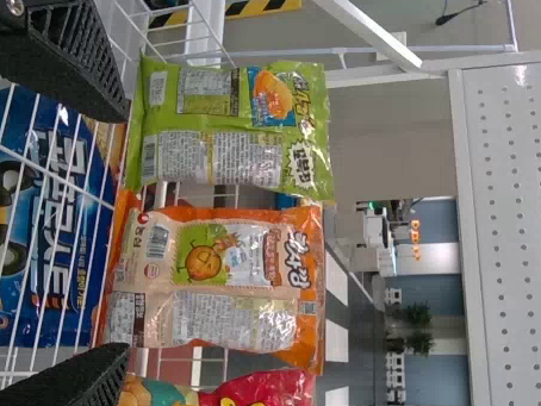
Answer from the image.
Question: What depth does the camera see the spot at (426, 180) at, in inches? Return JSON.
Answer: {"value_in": 82.4}

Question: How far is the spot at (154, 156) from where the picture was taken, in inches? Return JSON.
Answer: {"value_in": 19.6}

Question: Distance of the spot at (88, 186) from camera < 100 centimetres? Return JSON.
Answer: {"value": true}

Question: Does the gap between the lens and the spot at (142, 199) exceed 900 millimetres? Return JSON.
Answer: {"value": false}

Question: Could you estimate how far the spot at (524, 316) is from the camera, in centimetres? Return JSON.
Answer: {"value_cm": 40.9}

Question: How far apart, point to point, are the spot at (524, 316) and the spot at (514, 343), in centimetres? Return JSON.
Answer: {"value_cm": 2.8}

